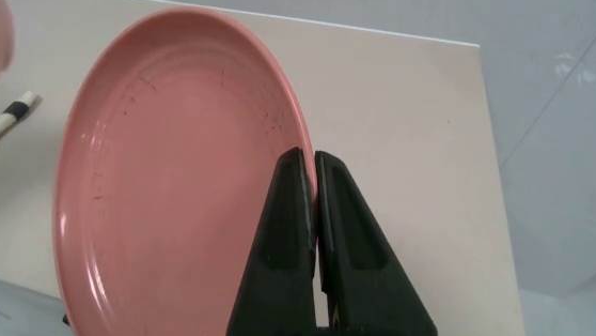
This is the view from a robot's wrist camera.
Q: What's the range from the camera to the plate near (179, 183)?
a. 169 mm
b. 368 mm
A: a
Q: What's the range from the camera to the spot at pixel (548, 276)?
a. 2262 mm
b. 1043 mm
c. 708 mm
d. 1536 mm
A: b
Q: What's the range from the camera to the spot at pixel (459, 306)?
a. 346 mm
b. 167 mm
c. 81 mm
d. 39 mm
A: a
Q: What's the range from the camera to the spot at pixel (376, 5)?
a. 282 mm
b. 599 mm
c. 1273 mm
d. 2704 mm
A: b
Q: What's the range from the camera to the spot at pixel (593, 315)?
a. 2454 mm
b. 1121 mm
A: b
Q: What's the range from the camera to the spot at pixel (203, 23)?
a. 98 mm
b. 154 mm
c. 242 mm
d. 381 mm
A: b
